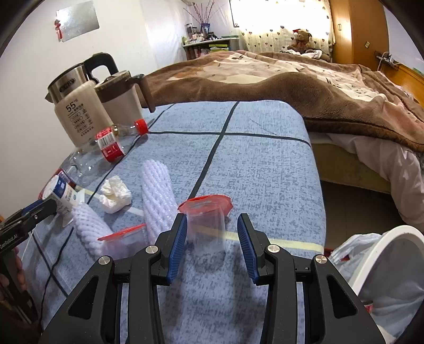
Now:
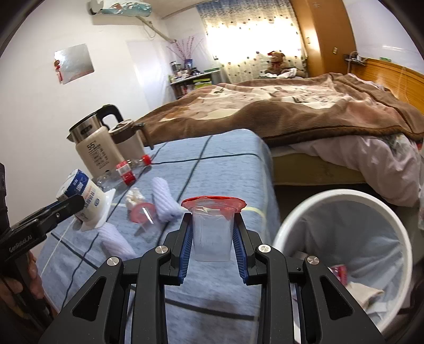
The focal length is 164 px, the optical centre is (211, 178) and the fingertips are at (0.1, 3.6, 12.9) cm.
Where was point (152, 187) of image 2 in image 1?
[143, 178]
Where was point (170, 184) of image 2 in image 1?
[174, 173]
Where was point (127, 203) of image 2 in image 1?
[101, 201]
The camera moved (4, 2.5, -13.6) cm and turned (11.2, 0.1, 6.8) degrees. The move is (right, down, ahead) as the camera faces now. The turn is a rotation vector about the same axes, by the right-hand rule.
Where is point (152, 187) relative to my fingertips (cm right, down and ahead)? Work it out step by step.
Match in image 1: (143, 178)
Lens distortion: small
Corrected for the turn = (143, 178) rotated by (-11.2, -0.1, -6.8) degrees = (143, 219)
Shift in y = 219 − 187 = 32 px
Pixels from centre = 219 − 178 = 41 px
Depth = (focal length × move down − pixels from centre × move ahead) / shift = (164 × 2.5 − 41 × (-13.6)) / 32 = (410 − (-557.6)) / 32 = 967.6 / 32 = 30.2 cm
Right of the camera ≈ -11.3 cm
Down from the camera ≈ 1.9 cm
From the fingertips = (right, down, depth) − fingertips = (-11.3, 1.9, 30.2) − (0.1, 3.6, 12.9) = (-11.4, -1.7, 17.3) cm
Would the fingertips close on that exact spot? no
